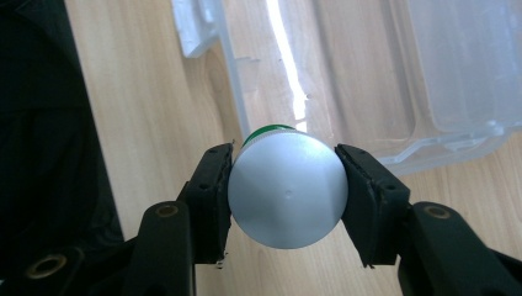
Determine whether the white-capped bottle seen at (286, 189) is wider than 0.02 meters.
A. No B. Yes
B
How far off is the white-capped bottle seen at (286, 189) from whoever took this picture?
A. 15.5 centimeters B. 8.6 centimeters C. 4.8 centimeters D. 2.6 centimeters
B
